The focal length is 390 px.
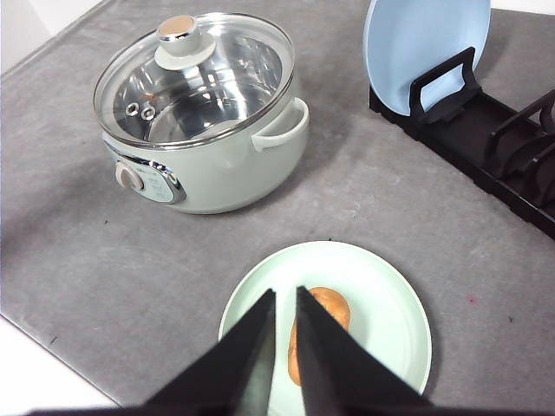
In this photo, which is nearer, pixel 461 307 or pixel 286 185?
pixel 461 307

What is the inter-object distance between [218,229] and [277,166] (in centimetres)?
11.2

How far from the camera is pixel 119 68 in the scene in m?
0.485

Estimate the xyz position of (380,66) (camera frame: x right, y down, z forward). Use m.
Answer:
(0.117, -0.173, 0.485)

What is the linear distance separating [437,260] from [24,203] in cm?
56.3

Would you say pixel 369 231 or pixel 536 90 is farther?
pixel 536 90

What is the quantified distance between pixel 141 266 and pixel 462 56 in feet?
1.567

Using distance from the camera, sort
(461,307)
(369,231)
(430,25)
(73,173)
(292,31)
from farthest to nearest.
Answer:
(292,31) > (73,173) > (430,25) > (369,231) > (461,307)

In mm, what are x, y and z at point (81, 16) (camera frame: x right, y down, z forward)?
(-461, -430, 890)

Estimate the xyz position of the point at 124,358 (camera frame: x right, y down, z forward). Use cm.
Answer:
(-16.8, 15.9, 41.4)

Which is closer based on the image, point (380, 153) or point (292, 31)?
point (380, 153)

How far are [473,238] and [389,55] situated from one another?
0.244 meters

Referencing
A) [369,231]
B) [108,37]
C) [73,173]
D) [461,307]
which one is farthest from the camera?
[108,37]

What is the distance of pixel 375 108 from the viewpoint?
0.565m

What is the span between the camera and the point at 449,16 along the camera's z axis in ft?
1.669

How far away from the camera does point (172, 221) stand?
50.9cm

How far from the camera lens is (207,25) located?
0.511 metres

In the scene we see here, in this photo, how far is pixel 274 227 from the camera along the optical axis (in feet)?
1.572

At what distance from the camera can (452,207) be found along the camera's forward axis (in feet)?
1.505

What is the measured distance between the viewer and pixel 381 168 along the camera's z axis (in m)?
0.507

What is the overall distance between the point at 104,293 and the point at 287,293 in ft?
0.719

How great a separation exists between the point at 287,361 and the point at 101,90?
1.224ft

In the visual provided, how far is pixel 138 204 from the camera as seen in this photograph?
0.534 m
